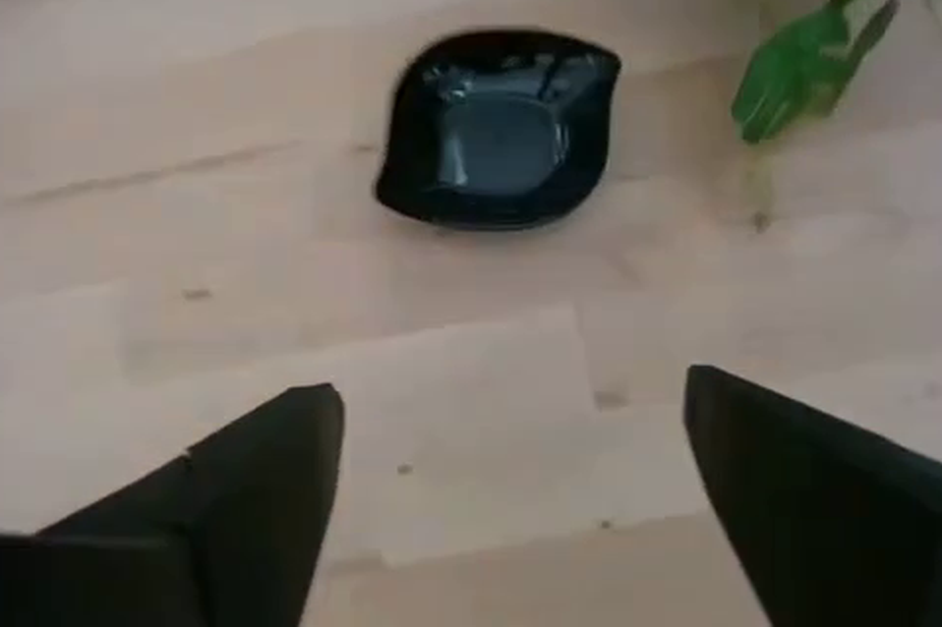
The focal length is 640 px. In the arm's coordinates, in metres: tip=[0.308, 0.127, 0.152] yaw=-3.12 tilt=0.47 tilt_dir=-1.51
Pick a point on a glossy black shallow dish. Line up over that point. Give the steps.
Glossy black shallow dish: pixel (498, 138)
Spot straight below the gripper: (484, 370)
Gap right in the image: about 0.007 m
Gap up in the image: about 0.094 m
Image right, in the arm's axes = (cos(yaw), sin(yaw)) = (cos(-3.12), sin(-3.12)) = (-1.000, -0.022)
Image up, in the arm's axes = (-sin(yaw), cos(yaw)) = (0.022, -1.000)
Move = gap right * image right + gap up * image up = 0.007 * (-1.000, -0.022) + 0.094 * (0.022, -1.000) = (-0.005, -0.094) m
New position = tip + move = (0.308, 0.127) + (-0.005, -0.094) = (0.303, 0.033) m
Length of the move = sqrt((-0.005)^2 + (-0.094)^2) = 0.094 m
Already lined up (within 0.02 m)? 0.094 >= 0.02, so no
